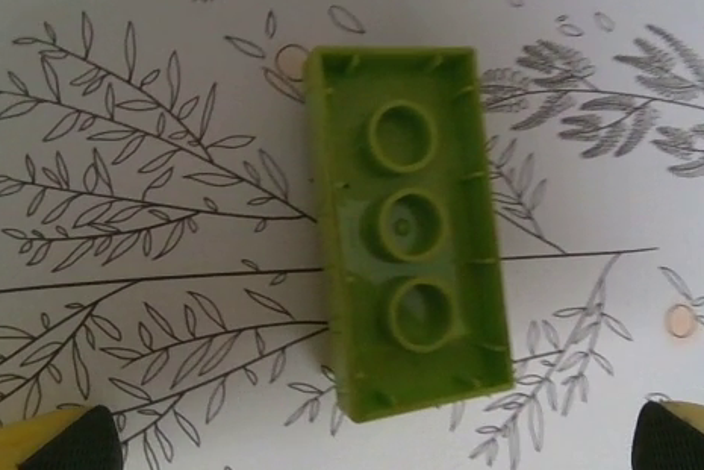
> State the lateral offset of the lime green lego @ [404, 249] with respect to the gripper tips. Tell me briefly.
Something like 0.6 cm to the right.
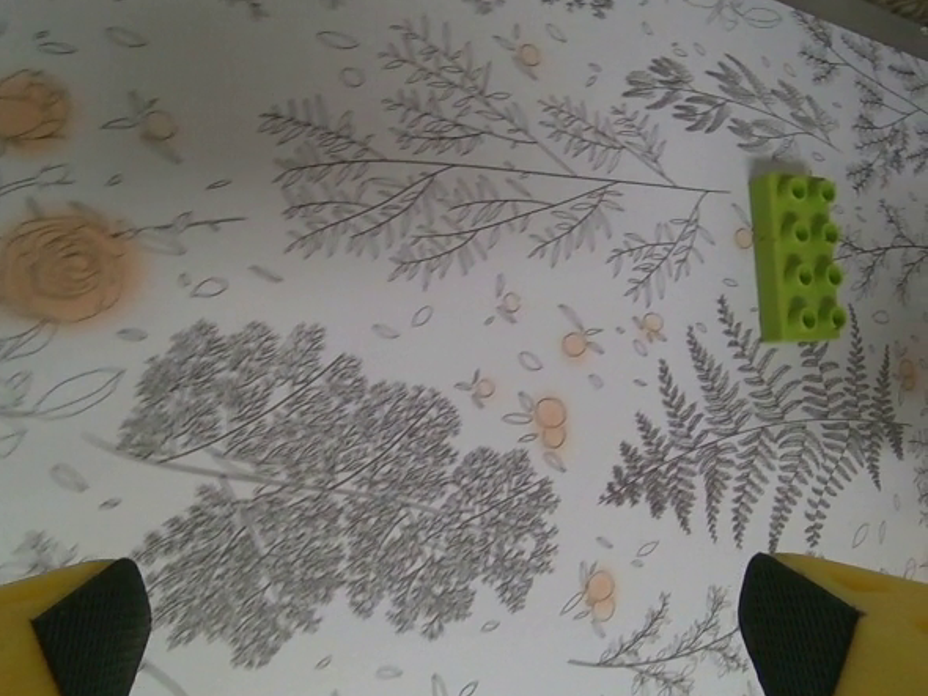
> State the lateral offset of the lime green lego with respect to the gripper tips. Tell me briefly.
Something like 13.8 cm to the right.
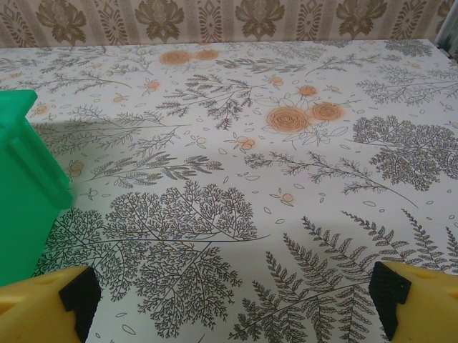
> State the lateral offset of the green bin @ [21, 185] with respect to the gripper tips. Tell me briefly.
Something like 12.3 cm to the left.
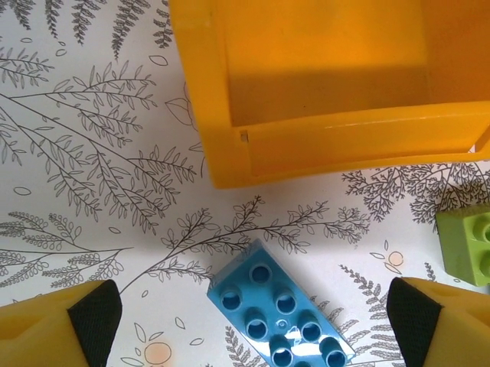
> State the lateral offset of the lime lego @ [468, 245] with respect to the gripper tips. Tell me briefly.
Something like 9.6 cm to the right.
